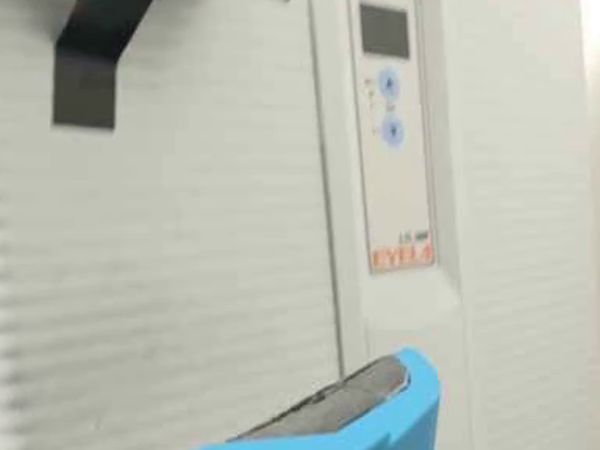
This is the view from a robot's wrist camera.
How distant is the surface at x=563, y=213 from the surface at x=246, y=396? (Unit: centimetres) A rough figure will do. Digits only.
17
How distant is the panel located at x=392, y=141 from the surface at x=152, y=283? (Unit: centimetres) A rough figure will do. Digits only.
10
How distant is the surface at x=155, y=39 from the surface at x=461, y=96? (Unit: centimetres) A rough figure will do. Digits only.
12
How distant is the surface at x=186, y=182 from the surface at x=422, y=53? (Unit: centimetres) A rough figure will do. Digits only.
11
Depth check: is the surface at x=155, y=39 in front of the surface at x=461, y=96 from the camera's point of view?
Yes
For this image, determine the depth of the panel located at x=392, y=141. (Unit: centimetres) A rough figure will do. Digits only.
25
